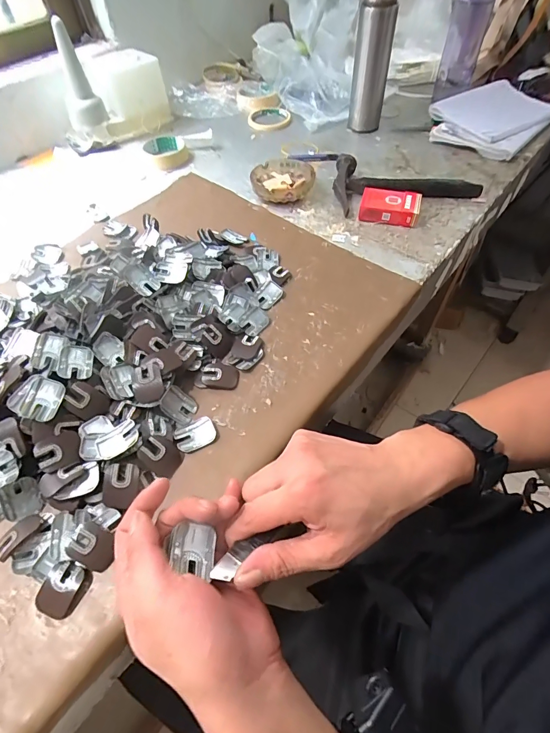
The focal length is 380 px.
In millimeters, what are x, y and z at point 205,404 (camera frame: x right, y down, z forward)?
(-76, 41, 414)

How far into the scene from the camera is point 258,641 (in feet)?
0.738

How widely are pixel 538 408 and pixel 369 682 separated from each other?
24.5cm

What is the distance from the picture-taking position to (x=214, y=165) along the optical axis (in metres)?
0.728

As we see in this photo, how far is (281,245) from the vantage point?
56.0 centimetres

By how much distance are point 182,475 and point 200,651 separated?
0.584 feet

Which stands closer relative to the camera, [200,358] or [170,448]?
[170,448]

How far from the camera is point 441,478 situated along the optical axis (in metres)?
0.273

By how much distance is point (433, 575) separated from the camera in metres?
0.377

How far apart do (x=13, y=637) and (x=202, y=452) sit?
200 millimetres

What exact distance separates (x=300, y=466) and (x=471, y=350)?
4.148ft

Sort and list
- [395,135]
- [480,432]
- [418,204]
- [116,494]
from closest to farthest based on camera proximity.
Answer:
[480,432] → [116,494] → [418,204] → [395,135]

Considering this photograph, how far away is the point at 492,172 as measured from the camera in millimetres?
669

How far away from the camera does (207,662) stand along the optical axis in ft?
0.640

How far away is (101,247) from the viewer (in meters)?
0.580

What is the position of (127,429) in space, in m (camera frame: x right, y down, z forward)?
(-0.141, 0.060, 0.362)

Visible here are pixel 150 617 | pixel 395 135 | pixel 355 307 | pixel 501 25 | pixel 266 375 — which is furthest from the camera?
pixel 501 25

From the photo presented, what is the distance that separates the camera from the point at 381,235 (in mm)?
570

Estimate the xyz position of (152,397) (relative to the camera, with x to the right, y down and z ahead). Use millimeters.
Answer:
(-124, 31, 386)

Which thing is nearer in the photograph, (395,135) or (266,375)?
(266,375)

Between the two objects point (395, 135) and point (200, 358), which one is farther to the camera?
point (395, 135)

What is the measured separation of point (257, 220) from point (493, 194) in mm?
391

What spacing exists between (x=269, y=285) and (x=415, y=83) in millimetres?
786
